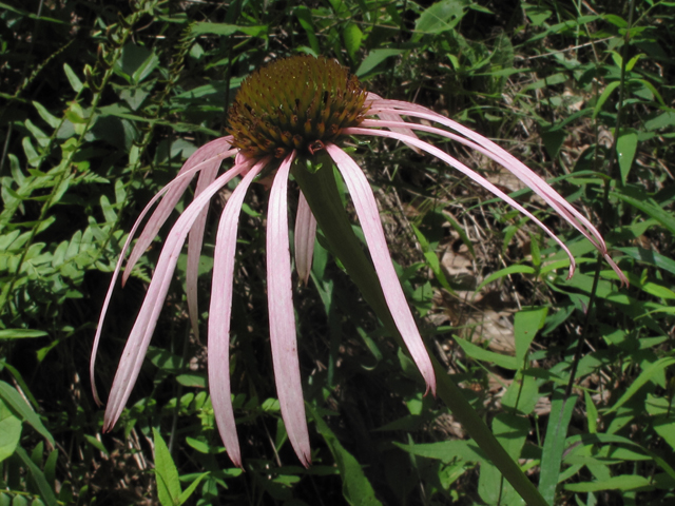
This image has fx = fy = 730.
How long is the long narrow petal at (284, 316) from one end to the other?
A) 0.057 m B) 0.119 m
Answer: A) 0.057 m
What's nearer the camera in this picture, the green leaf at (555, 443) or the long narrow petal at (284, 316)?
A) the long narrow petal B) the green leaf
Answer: A) the long narrow petal
